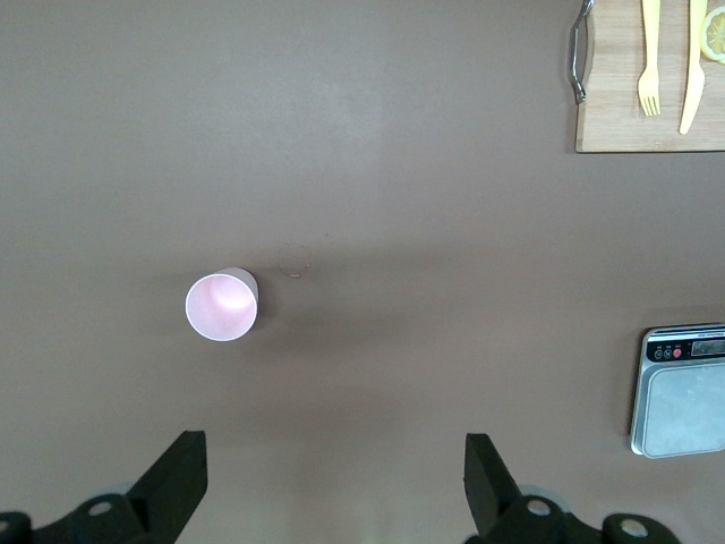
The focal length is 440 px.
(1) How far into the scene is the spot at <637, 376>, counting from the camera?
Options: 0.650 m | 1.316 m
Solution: 0.650 m
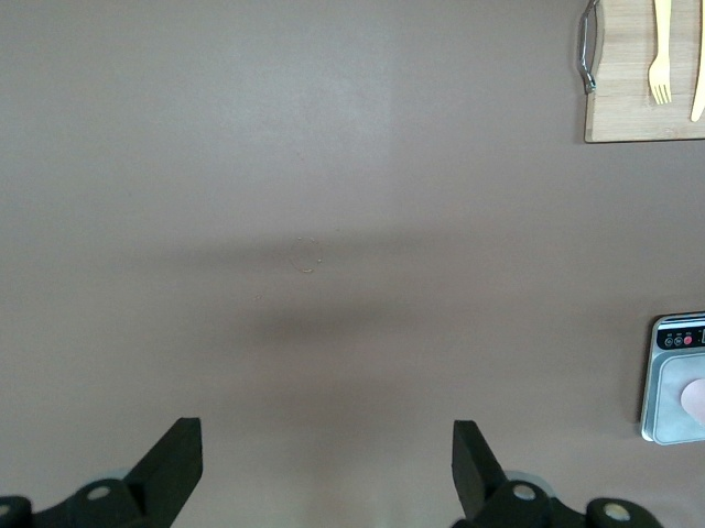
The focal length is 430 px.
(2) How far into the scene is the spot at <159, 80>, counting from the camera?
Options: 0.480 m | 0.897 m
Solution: 0.480 m
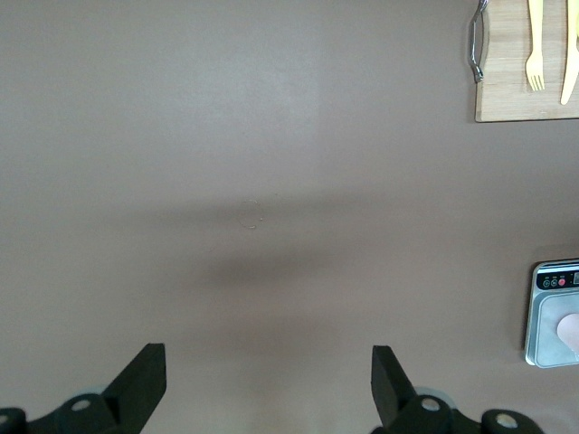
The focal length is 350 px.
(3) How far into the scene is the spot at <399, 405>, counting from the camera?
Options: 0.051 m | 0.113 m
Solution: 0.113 m
